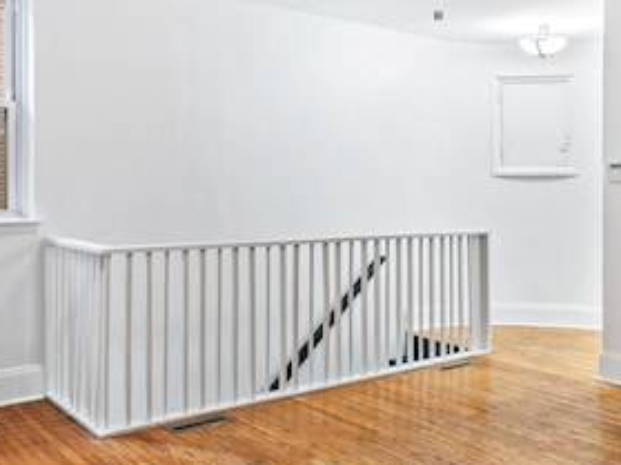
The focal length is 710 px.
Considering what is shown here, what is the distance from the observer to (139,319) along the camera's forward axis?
14.8 feet

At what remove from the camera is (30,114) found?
3.99m

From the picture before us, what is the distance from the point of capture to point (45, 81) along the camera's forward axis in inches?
158

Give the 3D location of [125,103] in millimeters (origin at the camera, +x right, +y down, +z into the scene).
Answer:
(-1120, -792, 4323)

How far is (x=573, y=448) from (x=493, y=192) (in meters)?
3.39

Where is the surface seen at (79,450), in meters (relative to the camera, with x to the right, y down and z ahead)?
(-1.05, 0.98, 3.33)

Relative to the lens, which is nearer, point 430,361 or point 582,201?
point 430,361

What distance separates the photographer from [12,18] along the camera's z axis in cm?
402

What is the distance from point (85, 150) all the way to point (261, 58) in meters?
1.45

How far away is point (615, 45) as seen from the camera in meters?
4.35

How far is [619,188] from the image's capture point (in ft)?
14.3

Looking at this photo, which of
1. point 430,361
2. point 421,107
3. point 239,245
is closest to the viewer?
point 239,245

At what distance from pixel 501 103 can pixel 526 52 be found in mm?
498

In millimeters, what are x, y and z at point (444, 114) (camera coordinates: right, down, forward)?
(1182, -1052, 6232)

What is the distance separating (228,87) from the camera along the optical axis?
189 inches

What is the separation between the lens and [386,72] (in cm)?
578

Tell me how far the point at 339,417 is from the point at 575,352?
2.31 m

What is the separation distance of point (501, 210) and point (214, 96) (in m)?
2.98

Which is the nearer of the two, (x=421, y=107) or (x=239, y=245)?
(x=239, y=245)

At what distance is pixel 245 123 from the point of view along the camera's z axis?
493 cm

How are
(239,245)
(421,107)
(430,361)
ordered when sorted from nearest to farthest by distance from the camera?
(239,245), (430,361), (421,107)

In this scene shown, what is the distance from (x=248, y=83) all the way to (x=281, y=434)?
8.07ft

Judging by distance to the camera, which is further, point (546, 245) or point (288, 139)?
point (546, 245)
